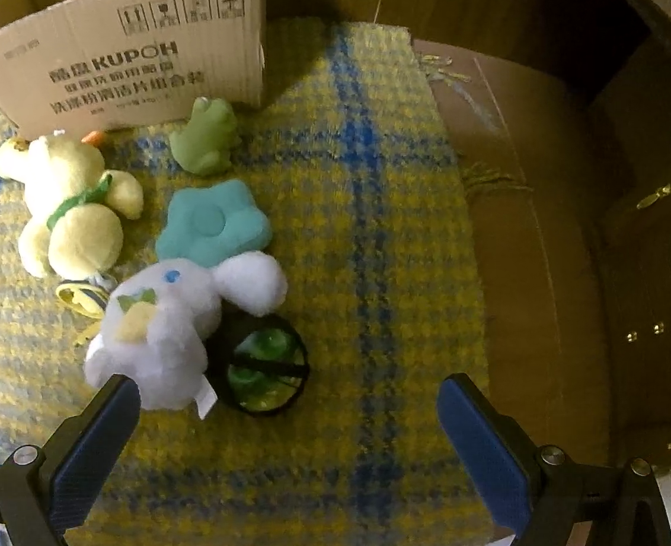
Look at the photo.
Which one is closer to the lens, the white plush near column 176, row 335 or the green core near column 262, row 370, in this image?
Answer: white plush
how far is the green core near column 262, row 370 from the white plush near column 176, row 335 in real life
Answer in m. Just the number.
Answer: 0.050
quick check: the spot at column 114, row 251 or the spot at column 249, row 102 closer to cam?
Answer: spot at column 114, row 251
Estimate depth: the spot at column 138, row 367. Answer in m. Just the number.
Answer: 0.151
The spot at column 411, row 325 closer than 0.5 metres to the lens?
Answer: Yep
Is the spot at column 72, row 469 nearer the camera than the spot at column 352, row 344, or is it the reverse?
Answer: spot at column 72, row 469
